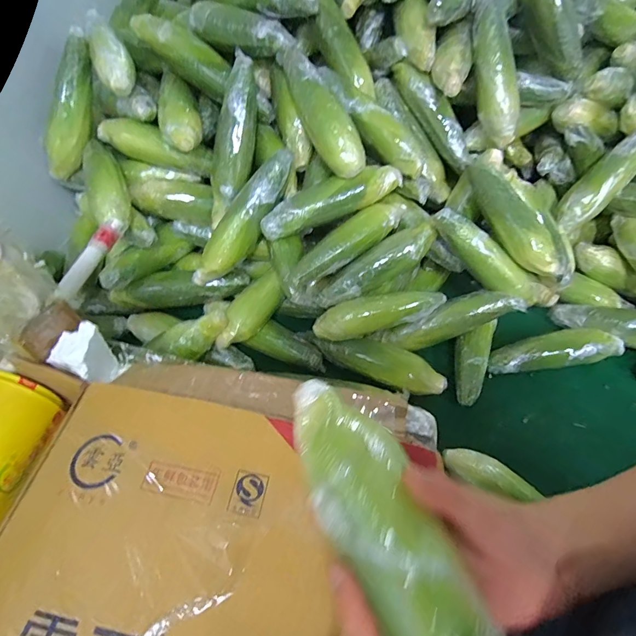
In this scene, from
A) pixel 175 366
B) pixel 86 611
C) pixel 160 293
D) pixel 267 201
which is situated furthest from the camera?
pixel 160 293

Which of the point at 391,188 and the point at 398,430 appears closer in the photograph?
the point at 398,430

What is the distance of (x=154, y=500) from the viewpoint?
307 millimetres

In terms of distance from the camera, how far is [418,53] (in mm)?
659

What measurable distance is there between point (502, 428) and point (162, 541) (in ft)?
1.761

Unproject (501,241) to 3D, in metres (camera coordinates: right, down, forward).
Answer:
(0.301, -0.126, 0.649)

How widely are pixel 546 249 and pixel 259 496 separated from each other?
56.7cm

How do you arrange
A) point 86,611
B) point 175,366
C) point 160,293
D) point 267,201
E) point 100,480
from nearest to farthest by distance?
point 86,611 < point 100,480 < point 175,366 < point 267,201 < point 160,293

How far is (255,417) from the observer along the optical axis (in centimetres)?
34.5

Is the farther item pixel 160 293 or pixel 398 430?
pixel 160 293

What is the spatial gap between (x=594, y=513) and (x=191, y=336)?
1.677 ft

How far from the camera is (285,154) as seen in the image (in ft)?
2.092

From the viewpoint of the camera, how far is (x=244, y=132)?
0.655m

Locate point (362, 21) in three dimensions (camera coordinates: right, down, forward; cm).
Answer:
(8.3, -55.2, 73.4)

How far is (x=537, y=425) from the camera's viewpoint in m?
0.649

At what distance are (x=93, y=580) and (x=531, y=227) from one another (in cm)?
68.9

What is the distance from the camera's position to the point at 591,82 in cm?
71.6

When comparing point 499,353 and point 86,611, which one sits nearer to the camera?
point 86,611

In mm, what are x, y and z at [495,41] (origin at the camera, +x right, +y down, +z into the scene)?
(287, -446, 637)

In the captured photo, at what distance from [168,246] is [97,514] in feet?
1.686

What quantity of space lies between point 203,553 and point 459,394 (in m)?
0.476

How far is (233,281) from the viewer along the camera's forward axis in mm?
719

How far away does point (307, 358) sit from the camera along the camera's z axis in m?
0.677
